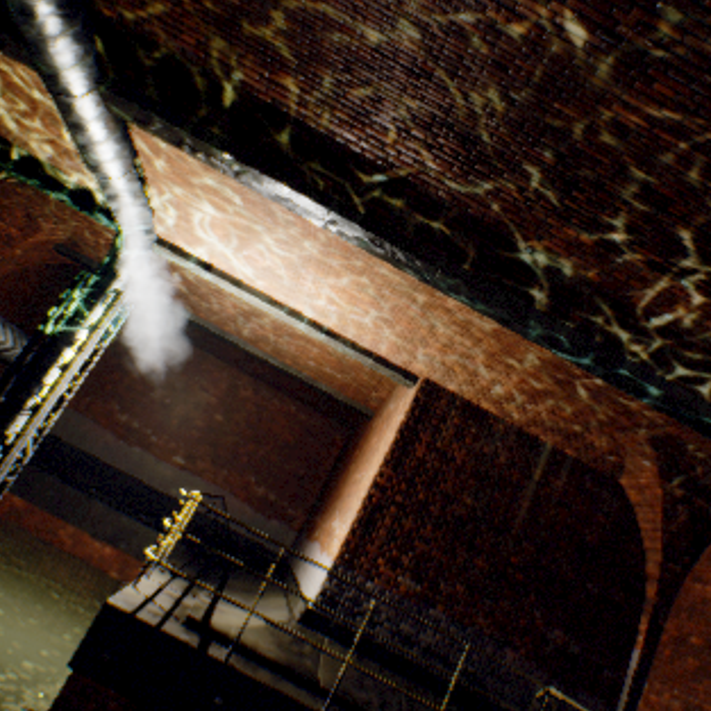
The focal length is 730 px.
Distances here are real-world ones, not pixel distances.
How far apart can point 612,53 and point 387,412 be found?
11.0 meters

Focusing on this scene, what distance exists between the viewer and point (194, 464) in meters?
21.2

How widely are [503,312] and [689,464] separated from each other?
4829 mm

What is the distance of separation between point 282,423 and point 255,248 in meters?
11.2

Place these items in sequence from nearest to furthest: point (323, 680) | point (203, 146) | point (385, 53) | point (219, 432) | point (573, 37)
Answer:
1. point (573, 37)
2. point (385, 53)
3. point (203, 146)
4. point (323, 680)
5. point (219, 432)

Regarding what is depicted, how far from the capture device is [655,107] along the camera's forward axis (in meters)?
4.23

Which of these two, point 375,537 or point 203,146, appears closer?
point 203,146

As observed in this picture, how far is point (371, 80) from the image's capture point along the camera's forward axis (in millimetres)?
5586

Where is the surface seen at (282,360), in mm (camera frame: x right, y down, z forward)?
(-1576, -5, 16931)

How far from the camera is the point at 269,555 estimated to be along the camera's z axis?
20.9 metres

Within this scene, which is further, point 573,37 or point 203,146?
point 203,146

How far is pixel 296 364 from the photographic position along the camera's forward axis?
55.2 feet

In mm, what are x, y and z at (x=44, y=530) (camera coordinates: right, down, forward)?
(-7053, 3836, 18393)

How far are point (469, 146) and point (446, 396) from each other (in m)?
6.75

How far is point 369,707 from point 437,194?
22.0 ft

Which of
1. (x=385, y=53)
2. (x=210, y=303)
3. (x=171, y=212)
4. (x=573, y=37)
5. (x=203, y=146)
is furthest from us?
(x=210, y=303)

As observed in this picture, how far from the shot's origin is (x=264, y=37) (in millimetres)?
5753

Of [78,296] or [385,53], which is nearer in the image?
[385,53]

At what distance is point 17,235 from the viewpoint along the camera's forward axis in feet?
53.3

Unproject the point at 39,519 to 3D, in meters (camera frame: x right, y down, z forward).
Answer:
(-7.18, 3.59, 18.41)

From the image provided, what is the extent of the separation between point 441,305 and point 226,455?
1309cm

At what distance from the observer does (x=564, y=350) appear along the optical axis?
7571mm

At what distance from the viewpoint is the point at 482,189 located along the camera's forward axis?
6156 mm
